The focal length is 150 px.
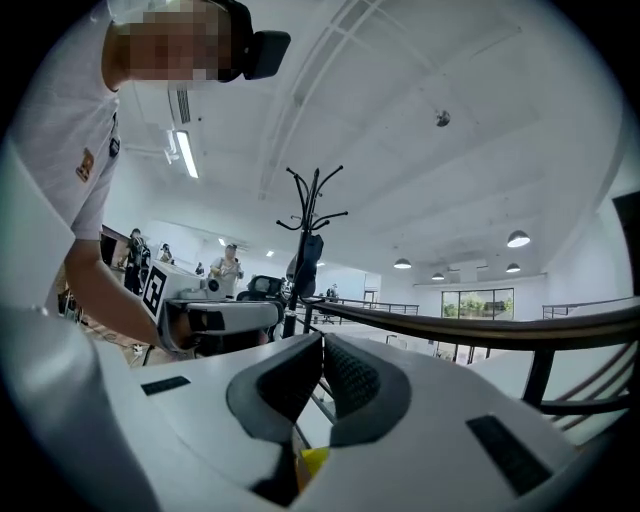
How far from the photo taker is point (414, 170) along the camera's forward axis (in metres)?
3.025

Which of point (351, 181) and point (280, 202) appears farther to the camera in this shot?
point (280, 202)

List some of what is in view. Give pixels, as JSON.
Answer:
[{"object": "coat stand", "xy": [302, 241]}]

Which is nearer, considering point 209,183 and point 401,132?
point 401,132

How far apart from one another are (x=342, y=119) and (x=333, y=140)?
0.506m

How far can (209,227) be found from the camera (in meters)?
4.260

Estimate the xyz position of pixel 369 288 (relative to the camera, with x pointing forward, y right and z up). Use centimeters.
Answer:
(687.7, 223.5, -136.1)

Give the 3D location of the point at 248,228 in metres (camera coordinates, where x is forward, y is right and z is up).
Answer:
(4.737, -2.467, 1.046)

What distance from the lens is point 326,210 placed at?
4.962m

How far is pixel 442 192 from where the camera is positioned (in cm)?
334.8

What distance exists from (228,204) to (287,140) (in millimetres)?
3011

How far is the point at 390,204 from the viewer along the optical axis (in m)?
4.294

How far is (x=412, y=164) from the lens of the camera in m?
2.892

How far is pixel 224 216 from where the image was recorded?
4.398 meters

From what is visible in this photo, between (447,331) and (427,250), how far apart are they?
748.7cm

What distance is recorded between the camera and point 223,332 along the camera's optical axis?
12.7 cm

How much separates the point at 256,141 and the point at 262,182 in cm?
131.3
